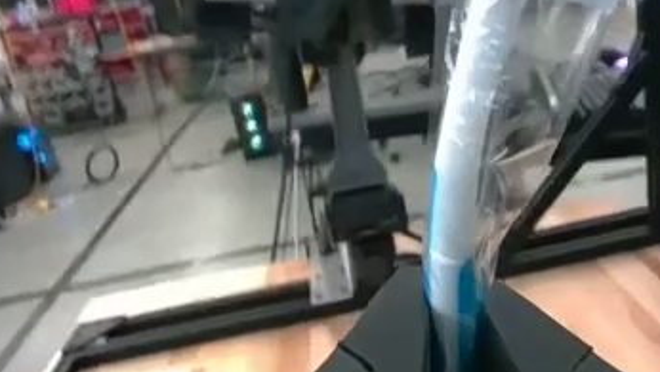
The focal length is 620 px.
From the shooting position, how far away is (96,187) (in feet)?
14.16

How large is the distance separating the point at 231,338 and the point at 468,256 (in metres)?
0.69

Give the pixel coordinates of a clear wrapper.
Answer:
(495, 88)

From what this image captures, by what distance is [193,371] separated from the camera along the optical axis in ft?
2.31

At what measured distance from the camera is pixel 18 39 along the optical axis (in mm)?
4283

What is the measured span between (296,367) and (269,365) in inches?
1.23

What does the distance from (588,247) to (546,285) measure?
8.1cm

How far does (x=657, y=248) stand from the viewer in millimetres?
739

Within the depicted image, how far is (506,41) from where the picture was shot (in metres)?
0.08

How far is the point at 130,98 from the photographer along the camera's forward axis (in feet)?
14.47

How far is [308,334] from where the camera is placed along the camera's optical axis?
71.6cm

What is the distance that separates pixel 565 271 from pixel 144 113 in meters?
4.05

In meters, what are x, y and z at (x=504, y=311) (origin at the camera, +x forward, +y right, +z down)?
(0.085, 0.025, 0.018)

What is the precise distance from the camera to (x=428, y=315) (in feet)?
0.29

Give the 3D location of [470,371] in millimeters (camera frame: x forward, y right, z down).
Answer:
(89, 21, 27)
